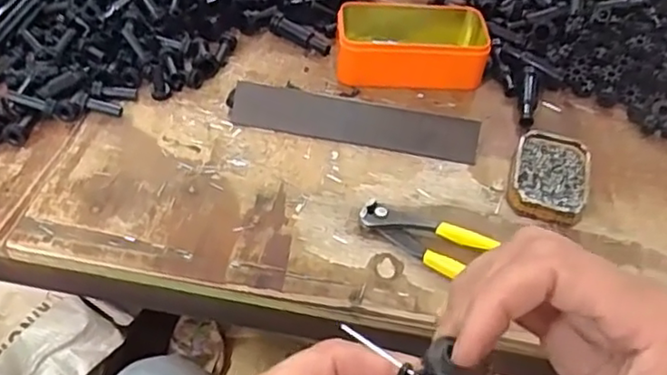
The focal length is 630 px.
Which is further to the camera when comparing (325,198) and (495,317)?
(325,198)

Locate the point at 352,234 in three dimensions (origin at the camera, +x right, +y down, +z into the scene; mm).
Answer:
(14, 36, 493)

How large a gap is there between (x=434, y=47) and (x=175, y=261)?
310 mm

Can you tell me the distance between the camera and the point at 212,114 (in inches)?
22.46

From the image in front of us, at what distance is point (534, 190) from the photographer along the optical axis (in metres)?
0.517

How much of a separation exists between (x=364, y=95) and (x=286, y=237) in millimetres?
185

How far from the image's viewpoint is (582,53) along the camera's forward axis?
622 mm

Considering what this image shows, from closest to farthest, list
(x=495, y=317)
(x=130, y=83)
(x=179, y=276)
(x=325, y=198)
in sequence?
(x=495, y=317)
(x=179, y=276)
(x=325, y=198)
(x=130, y=83)

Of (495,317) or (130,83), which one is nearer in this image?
(495,317)

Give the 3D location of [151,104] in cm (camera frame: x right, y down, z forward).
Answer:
(-16.4, -7.5, 57.2)

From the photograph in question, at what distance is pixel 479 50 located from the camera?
59.7 centimetres

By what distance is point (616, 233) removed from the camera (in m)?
0.506

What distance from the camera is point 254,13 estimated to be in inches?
25.58

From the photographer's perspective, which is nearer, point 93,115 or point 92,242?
point 92,242

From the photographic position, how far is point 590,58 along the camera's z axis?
0.620 metres

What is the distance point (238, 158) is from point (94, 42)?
0.601ft

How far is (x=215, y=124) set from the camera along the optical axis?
562 mm

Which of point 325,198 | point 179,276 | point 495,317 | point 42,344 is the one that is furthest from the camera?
point 42,344

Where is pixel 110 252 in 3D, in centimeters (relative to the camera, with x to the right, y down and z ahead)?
(-16.3, 4.7, 46.3)

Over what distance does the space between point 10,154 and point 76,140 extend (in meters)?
0.052

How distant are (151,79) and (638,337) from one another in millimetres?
488

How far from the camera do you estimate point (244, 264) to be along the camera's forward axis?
462mm

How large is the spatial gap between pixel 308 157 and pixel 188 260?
0.140m
